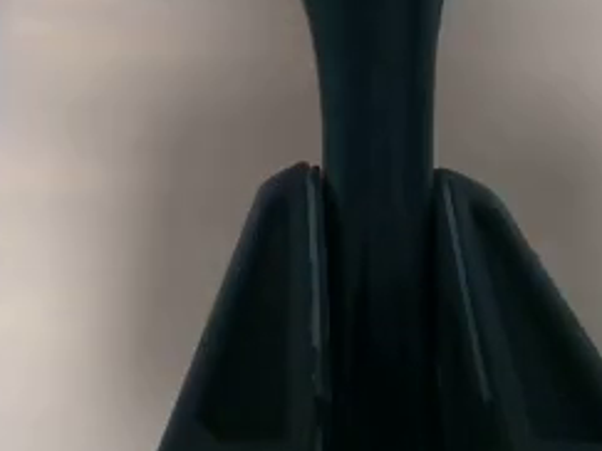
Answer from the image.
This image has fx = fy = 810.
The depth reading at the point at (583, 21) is twenty-three centimetres.
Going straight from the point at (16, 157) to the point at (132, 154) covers three centimetres.
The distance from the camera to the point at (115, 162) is twenty-three centimetres.
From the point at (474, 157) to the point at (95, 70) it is eleven centimetres.
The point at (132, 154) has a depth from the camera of twenty-three centimetres.
